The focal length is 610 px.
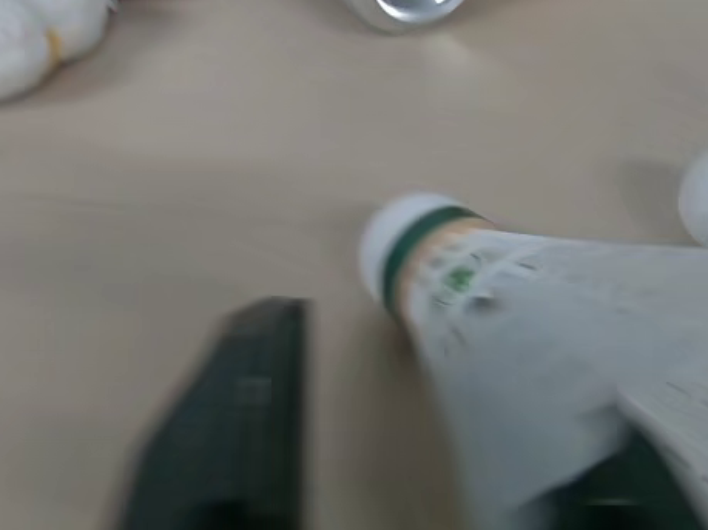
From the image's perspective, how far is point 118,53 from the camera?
0.721 ft

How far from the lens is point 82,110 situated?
195mm

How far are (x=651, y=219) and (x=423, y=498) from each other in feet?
0.294

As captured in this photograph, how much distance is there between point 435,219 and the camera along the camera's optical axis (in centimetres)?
12.1

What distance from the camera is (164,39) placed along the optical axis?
0.739ft

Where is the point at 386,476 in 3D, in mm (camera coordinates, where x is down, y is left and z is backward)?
(34, -5, -96)

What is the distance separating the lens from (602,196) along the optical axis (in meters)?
0.149

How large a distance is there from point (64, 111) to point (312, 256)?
11.4 cm

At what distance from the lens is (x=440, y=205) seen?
0.409 ft

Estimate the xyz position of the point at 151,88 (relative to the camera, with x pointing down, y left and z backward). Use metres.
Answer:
(-0.060, 0.069, -0.201)

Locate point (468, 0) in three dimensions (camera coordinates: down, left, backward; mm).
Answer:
(-101, -43, -229)

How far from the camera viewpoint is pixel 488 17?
0.725 feet

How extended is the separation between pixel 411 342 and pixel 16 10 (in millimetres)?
173

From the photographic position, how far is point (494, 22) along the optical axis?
218 millimetres

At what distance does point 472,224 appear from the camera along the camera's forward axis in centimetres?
12.0
